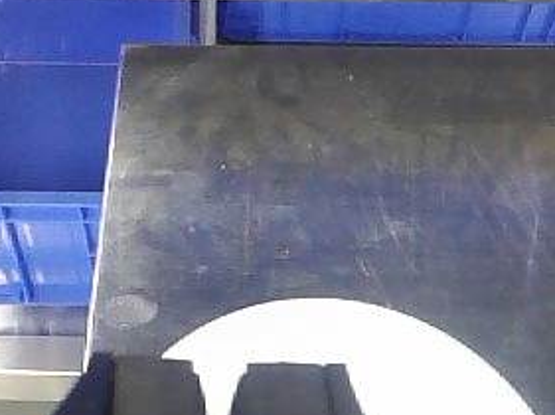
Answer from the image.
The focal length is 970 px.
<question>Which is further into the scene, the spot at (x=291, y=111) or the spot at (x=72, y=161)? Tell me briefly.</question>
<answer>The spot at (x=72, y=161).</answer>
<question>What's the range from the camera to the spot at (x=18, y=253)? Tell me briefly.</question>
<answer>85.1 cm or so.</answer>
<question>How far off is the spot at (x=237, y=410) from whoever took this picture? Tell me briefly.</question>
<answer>About 10.3 cm.</answer>
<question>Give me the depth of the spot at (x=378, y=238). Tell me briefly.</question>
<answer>The depth is 47.3 cm.</answer>
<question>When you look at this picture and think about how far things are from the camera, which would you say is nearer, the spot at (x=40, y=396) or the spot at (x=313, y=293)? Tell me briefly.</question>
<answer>The spot at (x=313, y=293), I think.</answer>
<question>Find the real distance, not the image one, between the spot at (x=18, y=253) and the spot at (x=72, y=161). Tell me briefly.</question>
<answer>Around 20.4 cm, point to point.</answer>
